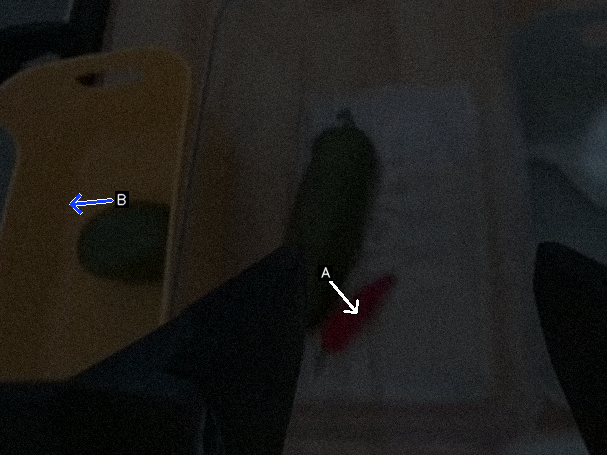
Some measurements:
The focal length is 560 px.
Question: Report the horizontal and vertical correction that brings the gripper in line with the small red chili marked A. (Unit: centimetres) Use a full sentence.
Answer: To center the small red chili marked A on the tool axis, the gripper moves 1.8 centimeters to the left and 12.7 centimeters down.

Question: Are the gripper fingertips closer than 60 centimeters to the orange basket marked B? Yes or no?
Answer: Yes

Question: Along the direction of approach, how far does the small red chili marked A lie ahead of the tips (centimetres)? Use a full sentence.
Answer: Ignoring sideways offset, the small red chili marked A is ahead of the fingertips along the gripper's axis by 17.6 centimeters.

